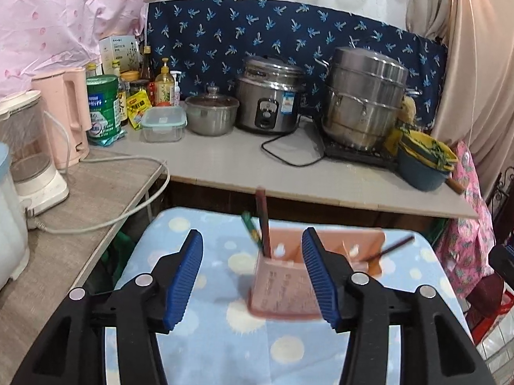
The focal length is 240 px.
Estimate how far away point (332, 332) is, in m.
0.297
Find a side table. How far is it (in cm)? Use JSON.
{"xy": [86, 186], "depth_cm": 43.7}
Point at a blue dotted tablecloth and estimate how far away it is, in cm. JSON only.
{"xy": [281, 350], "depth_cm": 27.2}
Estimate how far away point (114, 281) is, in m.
0.536
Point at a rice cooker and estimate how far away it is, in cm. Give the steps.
Location: (270, 101)
Edge pixels: (235, 92), (300, 99)
Span in pixels = sqrt((300 - 235)^2 + (99 - 92)^2) = 65 px
True span: about 22.8 cm
Distance = focal length * true span / span in pixels = 240 * 22.8 / 65 = 84.2 cm
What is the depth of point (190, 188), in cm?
69.7
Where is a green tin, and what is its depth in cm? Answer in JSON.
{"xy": [104, 108], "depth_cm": 59.6}
